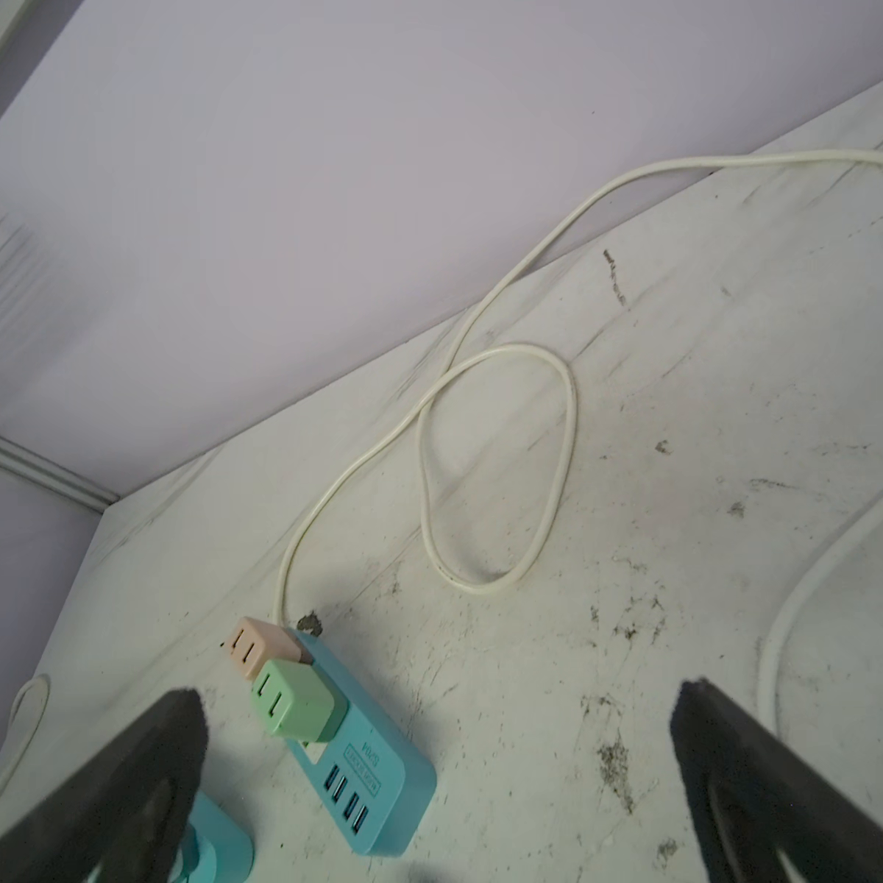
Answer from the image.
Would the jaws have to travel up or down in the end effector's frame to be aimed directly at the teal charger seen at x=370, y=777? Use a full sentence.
In the gripper's frame, pointing straight at the teal charger seen at x=370, y=777 requires the gripper to move down.
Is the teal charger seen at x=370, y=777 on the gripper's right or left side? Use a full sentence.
Measured against the claw, the teal charger seen at x=370, y=777 lies left.
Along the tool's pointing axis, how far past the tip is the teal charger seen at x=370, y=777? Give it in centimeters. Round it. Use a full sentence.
Depth-wise, along the approach, the teal charger seen at x=370, y=777 lies in front of the fingers by 11 cm.
